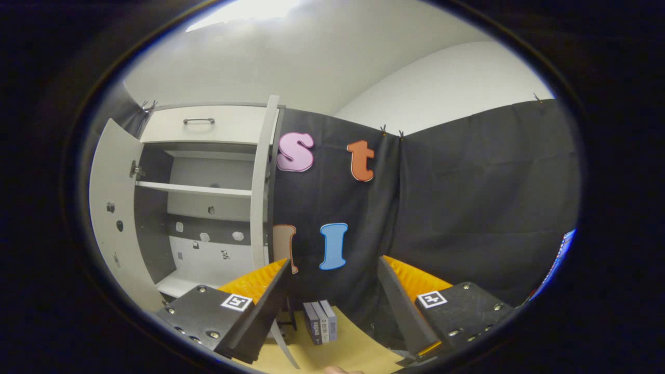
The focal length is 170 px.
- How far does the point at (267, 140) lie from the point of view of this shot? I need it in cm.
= 20.0
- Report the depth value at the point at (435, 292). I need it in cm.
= 6.7
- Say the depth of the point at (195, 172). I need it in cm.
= 53.0
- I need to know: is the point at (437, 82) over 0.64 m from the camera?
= Yes.
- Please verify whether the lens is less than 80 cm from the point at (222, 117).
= Yes.
